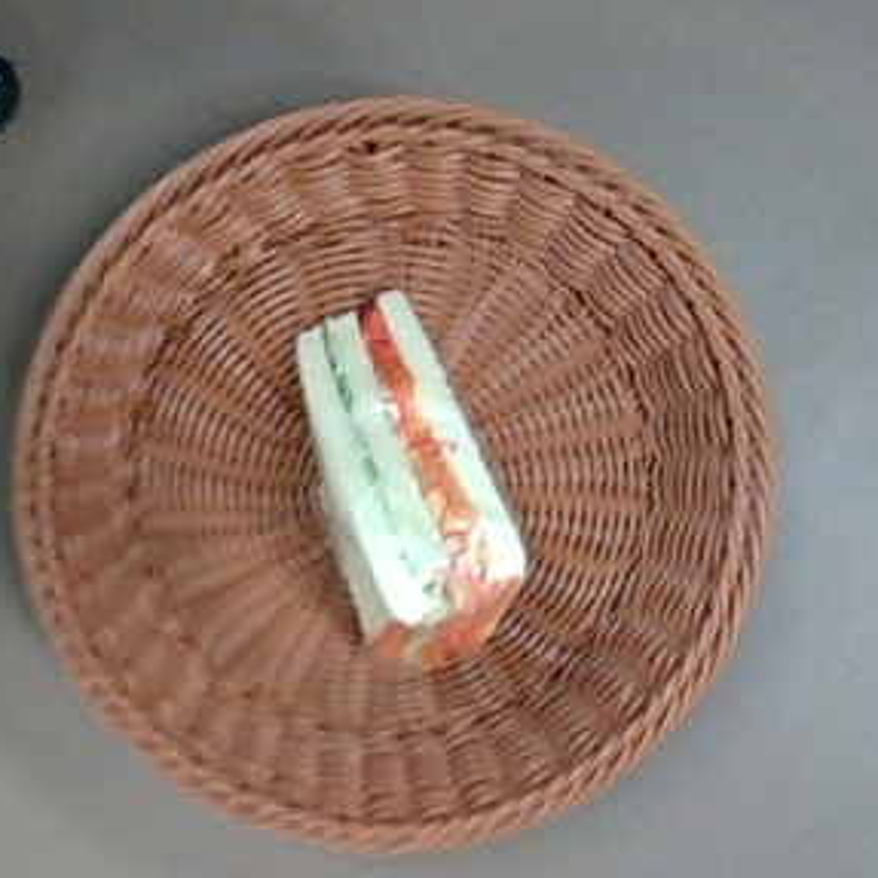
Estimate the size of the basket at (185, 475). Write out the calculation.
Physical size ≈ 29.0 cm
Edges: (57, 645), (733, 307)
Apparent size = √((733 − 57)² + (645 − 307)²) = 756 px
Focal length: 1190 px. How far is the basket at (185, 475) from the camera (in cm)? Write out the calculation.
Depth = focal length × physical size ÷ apparent size = 1190 × 29.0 ÷ 756 = 45.6 cm
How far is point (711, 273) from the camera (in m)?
0.43
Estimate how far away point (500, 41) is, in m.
0.47
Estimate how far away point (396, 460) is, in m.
0.42
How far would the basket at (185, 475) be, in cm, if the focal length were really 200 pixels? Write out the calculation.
Depth = focal length × physical size ÷ apparent size = 200 × 29.0 ÷ 756 = 7.7 cm
